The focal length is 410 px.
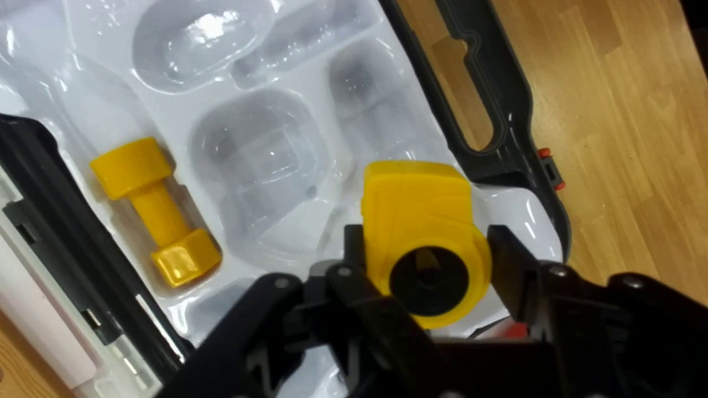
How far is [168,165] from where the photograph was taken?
0.187 metres

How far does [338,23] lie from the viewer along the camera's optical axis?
0.196 m

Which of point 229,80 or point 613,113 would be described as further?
point 613,113

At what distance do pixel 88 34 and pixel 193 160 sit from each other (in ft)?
0.223

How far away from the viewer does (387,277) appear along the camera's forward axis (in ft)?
0.505

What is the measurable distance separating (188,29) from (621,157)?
39.2 cm

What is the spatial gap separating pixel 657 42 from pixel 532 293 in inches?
15.00

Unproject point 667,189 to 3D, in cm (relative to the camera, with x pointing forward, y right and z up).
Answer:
(40.2, 31.0, 1.1)

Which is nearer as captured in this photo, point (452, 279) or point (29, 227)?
point (452, 279)

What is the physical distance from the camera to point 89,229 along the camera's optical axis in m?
0.190

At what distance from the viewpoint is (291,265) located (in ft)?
0.690

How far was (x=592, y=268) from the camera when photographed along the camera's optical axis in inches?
15.92

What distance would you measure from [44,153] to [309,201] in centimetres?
12.4

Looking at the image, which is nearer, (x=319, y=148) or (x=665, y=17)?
(x=319, y=148)

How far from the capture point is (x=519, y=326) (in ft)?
0.856

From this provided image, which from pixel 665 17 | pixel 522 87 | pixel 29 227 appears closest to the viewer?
pixel 29 227

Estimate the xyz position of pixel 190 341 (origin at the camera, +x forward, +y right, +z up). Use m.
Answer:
(0.203, -0.082, -0.070)

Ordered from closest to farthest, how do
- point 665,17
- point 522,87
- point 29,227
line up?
point 29,227 → point 522,87 → point 665,17

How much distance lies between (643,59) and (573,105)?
0.079m

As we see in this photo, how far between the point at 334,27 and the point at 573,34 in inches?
10.90

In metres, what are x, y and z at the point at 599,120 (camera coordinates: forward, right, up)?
(0.383, 0.231, 0.076)

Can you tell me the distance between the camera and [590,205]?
1.293 ft

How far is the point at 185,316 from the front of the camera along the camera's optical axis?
19.7cm
